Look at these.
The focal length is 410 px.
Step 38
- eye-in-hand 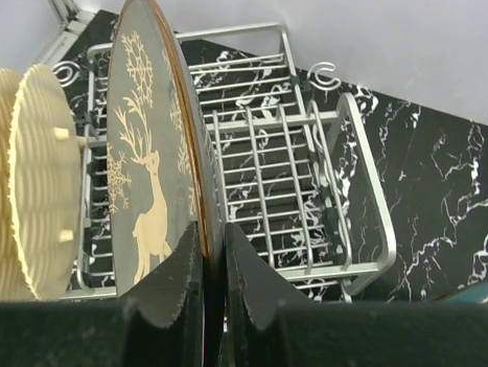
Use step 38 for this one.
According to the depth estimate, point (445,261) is 0.541 m from the camera.
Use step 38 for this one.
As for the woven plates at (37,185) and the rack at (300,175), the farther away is the rack.
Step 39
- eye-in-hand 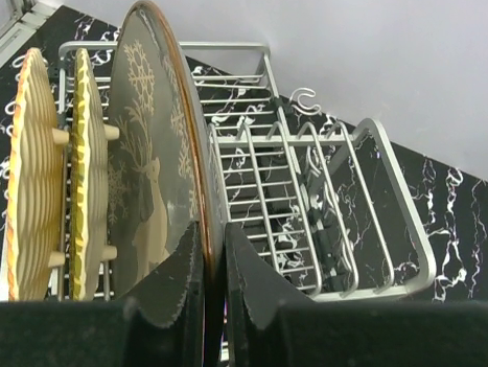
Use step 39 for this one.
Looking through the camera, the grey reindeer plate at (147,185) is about 0.234 m away.
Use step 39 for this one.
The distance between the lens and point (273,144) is 0.393 m.
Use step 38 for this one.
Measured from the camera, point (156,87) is 0.203 m away.
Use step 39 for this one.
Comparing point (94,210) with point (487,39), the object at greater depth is point (487,39).
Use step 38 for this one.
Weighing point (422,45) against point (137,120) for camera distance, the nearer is point (137,120).
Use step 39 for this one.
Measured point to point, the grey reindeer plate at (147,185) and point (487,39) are 0.475 m apart.
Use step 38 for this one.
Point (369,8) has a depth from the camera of 0.534 m.
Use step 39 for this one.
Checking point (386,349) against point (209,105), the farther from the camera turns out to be point (209,105).
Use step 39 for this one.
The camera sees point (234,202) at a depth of 0.556 m.
